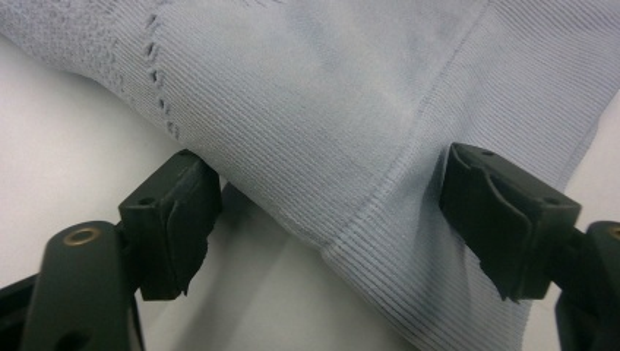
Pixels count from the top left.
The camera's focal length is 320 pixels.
Operator: Please determine how far apart the point at column 455, row 84 and the cloth located at column 329, row 110 are. Report lengths in centimetres. Number only.
Robot: 4.9
Operator: the cloth located at column 329, row 110 vs the point at column 152, row 152, which is further away
Robot: point at column 152, row 152
Operator: Could you check if the point at column 446, row 165 is closer to the camera than 5 centimeters?
Robot: No.
Operator: Could you estimate how far the point at column 486, row 47 is from the camera, in centimetres? Number only.
Robot: 11.0
Operator: Give me the depth of the point at column 211, row 272. Report lengths in centimetres. Number only.
Robot: 9.5
Operator: I want to know how far the point at column 581, row 114 is from the camera. Report lengths in centimetres. Number only.
Robot: 11.0
Operator: Find the distance between the point at column 211, row 272 and the point at column 152, row 152. Report lengths in centimetres. Number only.
Robot: 4.6
